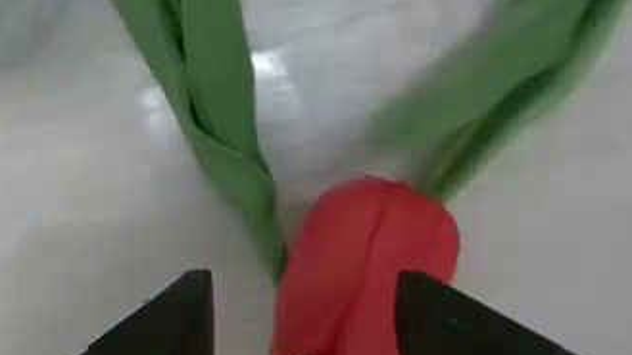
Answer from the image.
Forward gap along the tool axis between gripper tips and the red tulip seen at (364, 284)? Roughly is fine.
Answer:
1 cm
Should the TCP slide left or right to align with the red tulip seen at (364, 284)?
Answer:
right
